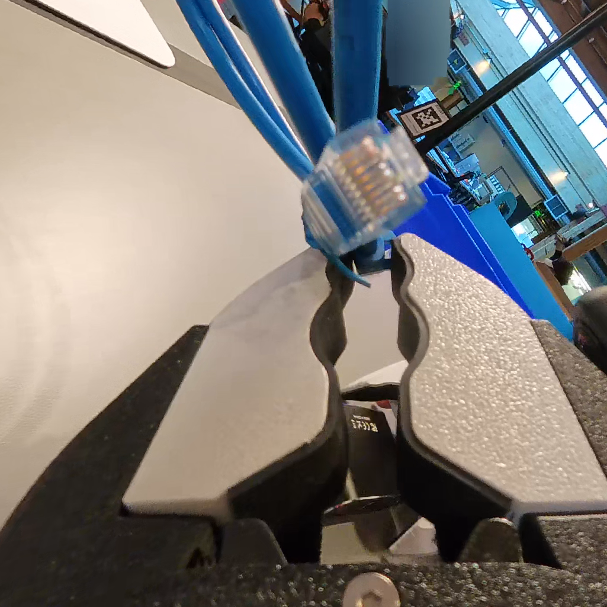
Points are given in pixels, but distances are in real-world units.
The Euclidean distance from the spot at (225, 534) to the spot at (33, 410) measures 11.7 cm.
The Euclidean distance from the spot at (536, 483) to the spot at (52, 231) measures 19.8 cm.
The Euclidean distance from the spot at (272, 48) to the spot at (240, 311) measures 4.9 cm.
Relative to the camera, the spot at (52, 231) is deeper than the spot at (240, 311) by 10.4 cm.
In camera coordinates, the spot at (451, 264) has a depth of 10.7 cm.
